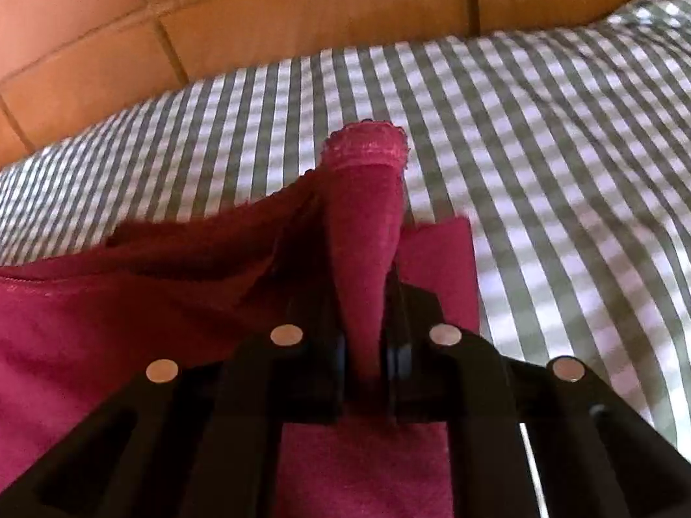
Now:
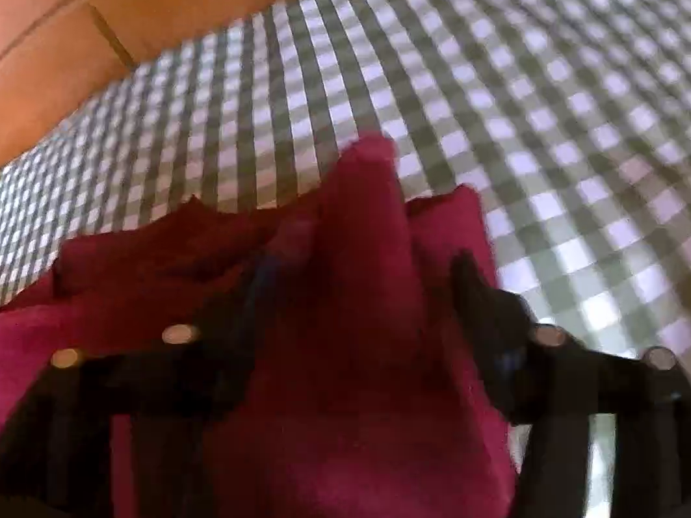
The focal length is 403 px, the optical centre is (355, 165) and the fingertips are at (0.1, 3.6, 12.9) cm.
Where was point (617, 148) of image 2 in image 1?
[578, 203]
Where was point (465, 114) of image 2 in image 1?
[467, 165]
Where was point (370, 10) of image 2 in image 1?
[402, 70]
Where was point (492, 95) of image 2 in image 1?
[490, 154]
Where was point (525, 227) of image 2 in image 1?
[500, 251]
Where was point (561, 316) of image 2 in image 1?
[519, 315]
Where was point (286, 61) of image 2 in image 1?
[330, 103]
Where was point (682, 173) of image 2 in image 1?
[628, 226]
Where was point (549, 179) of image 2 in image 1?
[523, 219]
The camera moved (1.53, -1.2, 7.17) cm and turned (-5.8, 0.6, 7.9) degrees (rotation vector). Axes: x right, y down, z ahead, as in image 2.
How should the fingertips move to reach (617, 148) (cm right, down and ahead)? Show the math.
Same point in image 1: (578, 203)
Lens distortion: too large to triangulate
Depth ≈ 18.9 cm
Right of the camera ≈ 14.5 cm
Down from the camera ≈ -0.9 cm
From the fingertips = (right, down, depth) − fingertips = (14.5, -0.9, 18.9) − (0.1, 3.6, 12.9) = (14.4, -4.5, 6.0) cm
Between the fingers? no
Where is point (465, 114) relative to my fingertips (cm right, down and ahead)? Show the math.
Same point in image 1: (467, 165)
Lens distortion: small
With the camera's turn undone = (467, 165) rotated by (5.8, -0.6, -7.9) degrees = (459, 109)
Disparity in x = 459 − 465 = -6 px, too small to triangulate
Depth ≈ 23.5 cm
Right of the camera ≈ 6.6 cm
Down from the camera ≈ -3.0 cm
From the fingertips = (right, down, depth) − fingertips = (6.6, -3.0, 23.5) − (0.1, 3.6, 12.9) = (6.5, -6.6, 10.6) cm
Between the fingers? no
